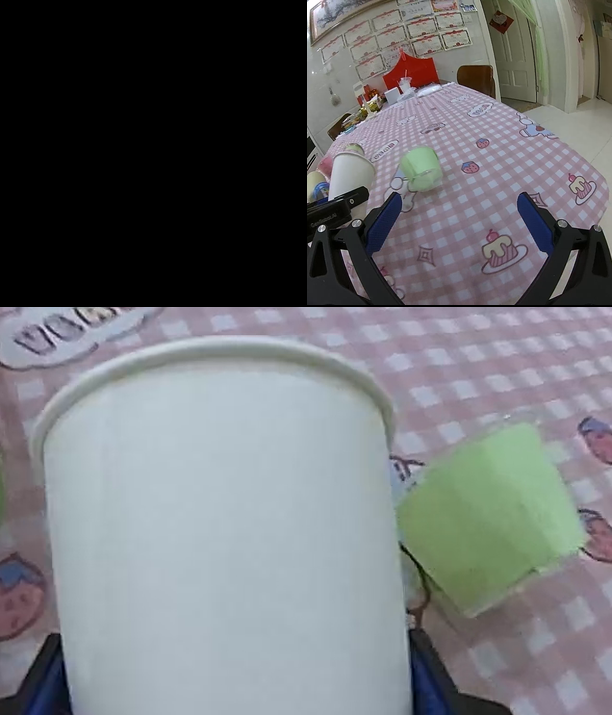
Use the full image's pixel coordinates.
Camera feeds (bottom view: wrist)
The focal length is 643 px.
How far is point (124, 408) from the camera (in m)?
0.100
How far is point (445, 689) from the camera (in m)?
0.096
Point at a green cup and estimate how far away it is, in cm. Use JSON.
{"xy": [493, 515], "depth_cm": 17.6}
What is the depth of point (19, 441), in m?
0.241
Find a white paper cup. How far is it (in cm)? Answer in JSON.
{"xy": [233, 609], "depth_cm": 9.1}
